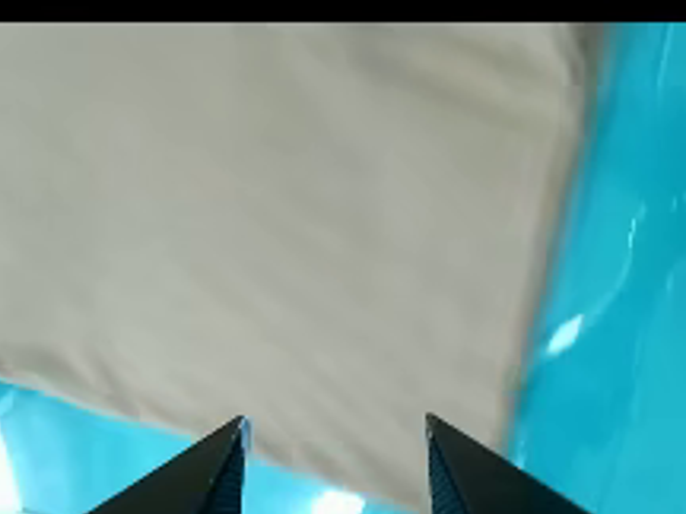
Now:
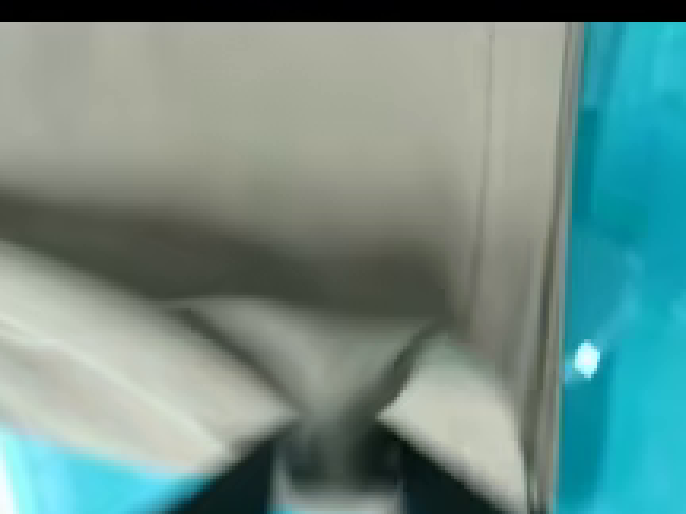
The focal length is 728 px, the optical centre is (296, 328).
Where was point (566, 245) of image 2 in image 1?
out of view
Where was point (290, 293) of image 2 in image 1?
out of view
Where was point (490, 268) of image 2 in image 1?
out of view
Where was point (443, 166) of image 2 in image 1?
out of view
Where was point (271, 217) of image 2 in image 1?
out of view
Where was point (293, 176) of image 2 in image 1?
out of view
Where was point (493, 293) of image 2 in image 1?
out of view
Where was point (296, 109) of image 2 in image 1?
out of view
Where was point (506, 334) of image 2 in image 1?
out of view
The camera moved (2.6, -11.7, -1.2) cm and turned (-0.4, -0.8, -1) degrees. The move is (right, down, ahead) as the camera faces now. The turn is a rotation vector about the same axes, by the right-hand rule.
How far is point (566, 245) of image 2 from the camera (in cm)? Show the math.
Same point in image 1: out of view, so can't triangulate
Depth by eye ≈ 21.4 cm
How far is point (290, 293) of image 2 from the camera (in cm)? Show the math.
Same point in image 1: out of view, so can't triangulate
Depth by eye ≈ 23.9 cm
